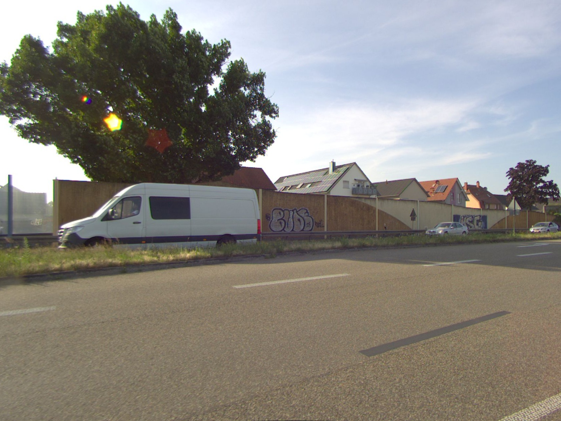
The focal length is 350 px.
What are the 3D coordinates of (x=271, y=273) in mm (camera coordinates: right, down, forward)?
(-191, 1409, 8100)

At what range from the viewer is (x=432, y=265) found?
30.6 ft

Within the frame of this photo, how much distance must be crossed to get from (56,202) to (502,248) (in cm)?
2186

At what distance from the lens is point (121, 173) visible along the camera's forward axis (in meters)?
22.3

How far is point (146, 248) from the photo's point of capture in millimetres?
9909

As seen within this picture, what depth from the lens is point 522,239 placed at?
20.2 meters

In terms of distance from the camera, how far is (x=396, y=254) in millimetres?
11845

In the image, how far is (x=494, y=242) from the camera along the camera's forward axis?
17.0 m

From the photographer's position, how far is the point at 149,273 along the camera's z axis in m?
7.87

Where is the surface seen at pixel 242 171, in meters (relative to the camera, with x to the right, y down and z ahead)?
(-5.43, -5.51, 50.63)

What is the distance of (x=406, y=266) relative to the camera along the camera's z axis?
9.30m

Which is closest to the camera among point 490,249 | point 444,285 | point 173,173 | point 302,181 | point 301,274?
point 444,285

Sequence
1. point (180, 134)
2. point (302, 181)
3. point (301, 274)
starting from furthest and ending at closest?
point (302, 181), point (180, 134), point (301, 274)

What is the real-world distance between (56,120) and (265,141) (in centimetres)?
1425

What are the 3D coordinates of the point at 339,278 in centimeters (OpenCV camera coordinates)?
(129, 144, 750)

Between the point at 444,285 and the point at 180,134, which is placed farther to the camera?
the point at 180,134

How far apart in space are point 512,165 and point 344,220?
47133 mm

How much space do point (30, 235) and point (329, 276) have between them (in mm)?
15668

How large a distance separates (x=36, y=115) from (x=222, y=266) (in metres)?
19.7

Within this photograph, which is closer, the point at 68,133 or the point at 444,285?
the point at 444,285

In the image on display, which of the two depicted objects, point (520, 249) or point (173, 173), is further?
point (173, 173)

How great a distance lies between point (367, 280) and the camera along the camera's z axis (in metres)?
7.23

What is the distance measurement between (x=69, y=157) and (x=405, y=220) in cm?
2847
